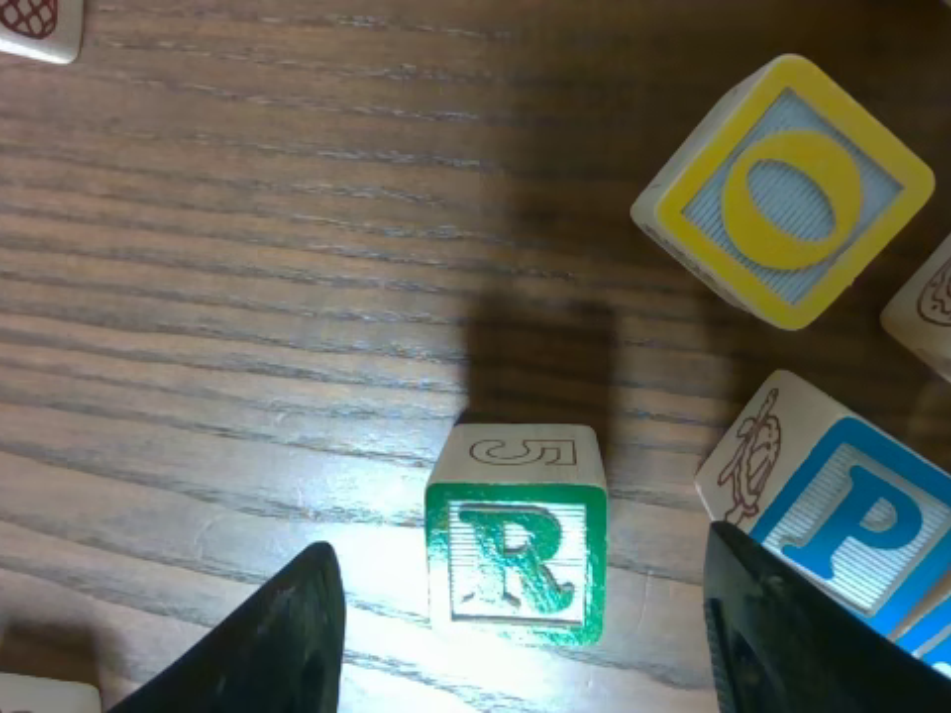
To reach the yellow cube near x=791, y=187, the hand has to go right.
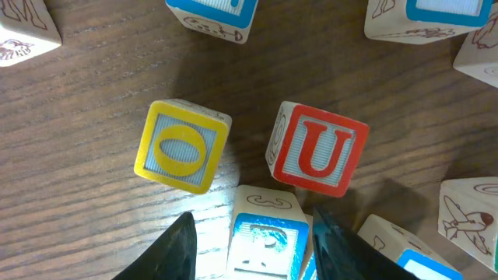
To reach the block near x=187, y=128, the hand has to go left.
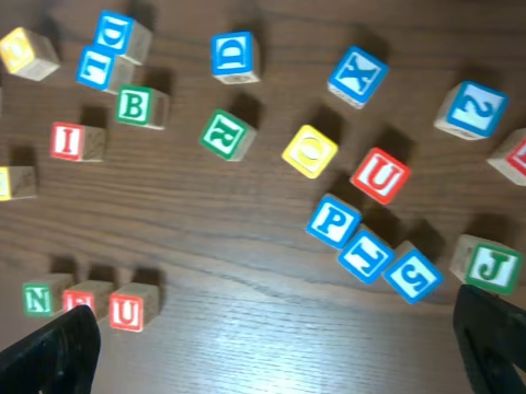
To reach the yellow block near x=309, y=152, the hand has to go right.
